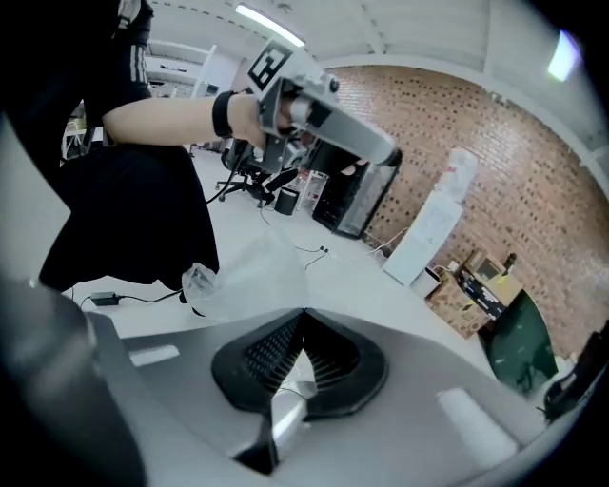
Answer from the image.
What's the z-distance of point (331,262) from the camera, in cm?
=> Its depth is about 109.3 cm.
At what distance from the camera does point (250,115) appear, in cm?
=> About 13.4 cm.
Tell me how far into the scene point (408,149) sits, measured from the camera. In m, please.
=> It's about 1.262 m away.
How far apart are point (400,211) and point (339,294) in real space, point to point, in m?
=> Around 1.270 m.
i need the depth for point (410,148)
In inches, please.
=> About 49.0 in.
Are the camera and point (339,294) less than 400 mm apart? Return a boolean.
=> False
